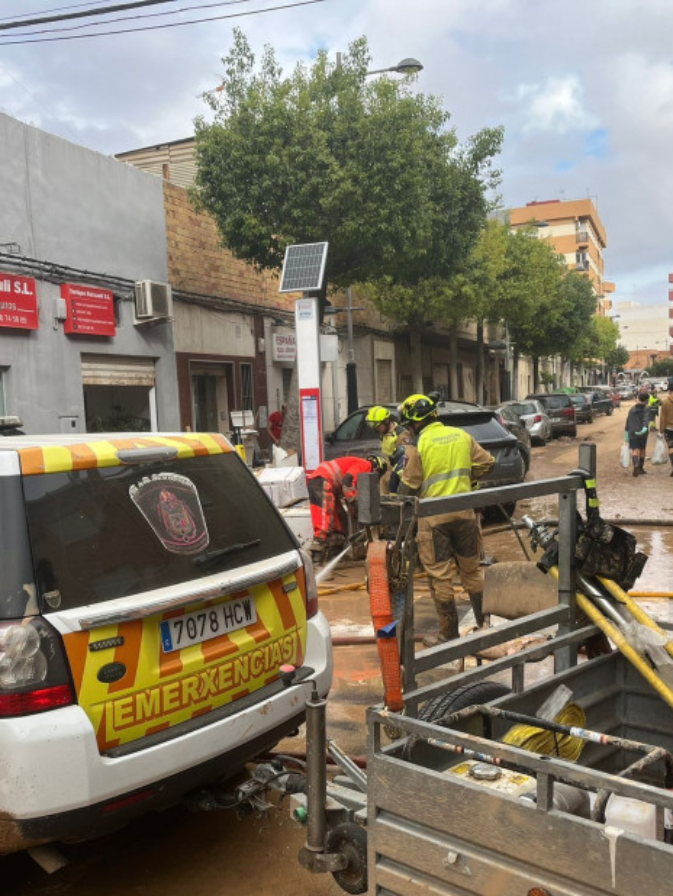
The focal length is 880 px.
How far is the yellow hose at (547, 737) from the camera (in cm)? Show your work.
Edges: (501, 739), (583, 739)
Actual size ≈ 28.7 cm
Apparent size = 583 - 501 = 82 px
Depth = focal length * actual size / apparent size = 880 * 28.7 / 82 = 308.0 cm
